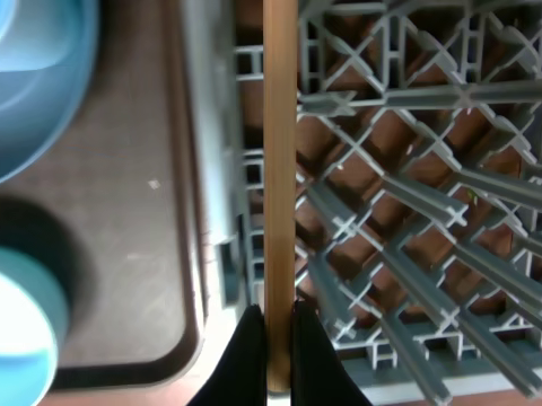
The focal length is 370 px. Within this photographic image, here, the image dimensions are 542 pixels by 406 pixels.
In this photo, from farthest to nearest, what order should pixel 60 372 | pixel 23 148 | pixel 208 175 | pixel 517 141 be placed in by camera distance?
1. pixel 60 372
2. pixel 517 141
3. pixel 23 148
4. pixel 208 175

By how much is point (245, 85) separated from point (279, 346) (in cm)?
18.8

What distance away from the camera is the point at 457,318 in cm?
26.1

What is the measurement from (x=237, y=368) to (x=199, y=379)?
24.5 centimetres

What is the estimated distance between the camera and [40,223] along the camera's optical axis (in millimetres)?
244

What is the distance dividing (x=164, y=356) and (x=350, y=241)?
164mm

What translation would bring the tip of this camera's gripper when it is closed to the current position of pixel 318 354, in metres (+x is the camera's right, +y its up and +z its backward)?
(0.010, 0.006, 0.027)

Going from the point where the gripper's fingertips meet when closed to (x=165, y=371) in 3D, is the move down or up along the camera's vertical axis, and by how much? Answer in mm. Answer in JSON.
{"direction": "down", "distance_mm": 92}

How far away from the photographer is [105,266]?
25.5 centimetres

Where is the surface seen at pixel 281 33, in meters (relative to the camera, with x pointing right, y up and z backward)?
(0.002, 0.033, -0.070)

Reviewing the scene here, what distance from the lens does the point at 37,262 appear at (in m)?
0.25

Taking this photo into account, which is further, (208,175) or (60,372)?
(60,372)

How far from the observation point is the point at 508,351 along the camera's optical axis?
0.736 feet

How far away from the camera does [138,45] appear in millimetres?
220

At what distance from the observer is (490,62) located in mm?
229

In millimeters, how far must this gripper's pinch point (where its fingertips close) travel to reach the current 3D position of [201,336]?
196

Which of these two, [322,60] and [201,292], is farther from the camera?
[201,292]

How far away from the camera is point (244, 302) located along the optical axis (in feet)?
0.59

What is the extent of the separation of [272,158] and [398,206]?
0.21 metres

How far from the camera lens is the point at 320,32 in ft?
0.70

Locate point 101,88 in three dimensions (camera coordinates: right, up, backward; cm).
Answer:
(-10.5, 7.1, -22.5)

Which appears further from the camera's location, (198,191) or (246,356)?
(198,191)

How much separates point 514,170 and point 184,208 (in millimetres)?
231

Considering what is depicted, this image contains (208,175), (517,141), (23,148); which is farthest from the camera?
(517,141)

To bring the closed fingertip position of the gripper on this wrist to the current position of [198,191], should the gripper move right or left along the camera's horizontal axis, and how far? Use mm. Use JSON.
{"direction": "left", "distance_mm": 48}

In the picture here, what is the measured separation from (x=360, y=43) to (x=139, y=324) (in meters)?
0.24

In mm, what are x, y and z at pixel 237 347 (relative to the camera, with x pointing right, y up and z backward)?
(-7, -29, -73)
